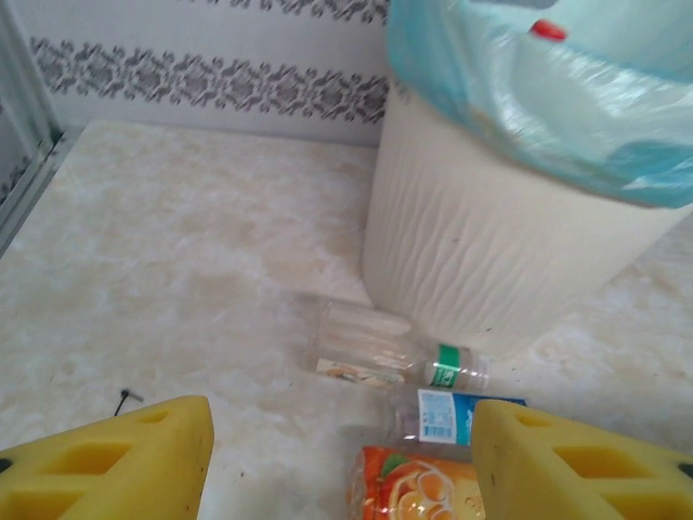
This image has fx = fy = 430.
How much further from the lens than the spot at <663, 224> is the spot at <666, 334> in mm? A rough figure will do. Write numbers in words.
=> two hundred thirty-four millimetres
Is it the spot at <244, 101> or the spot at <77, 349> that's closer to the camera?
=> the spot at <77, 349>
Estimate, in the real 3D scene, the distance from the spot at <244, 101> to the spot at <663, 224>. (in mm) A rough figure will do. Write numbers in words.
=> five hundred one millimetres
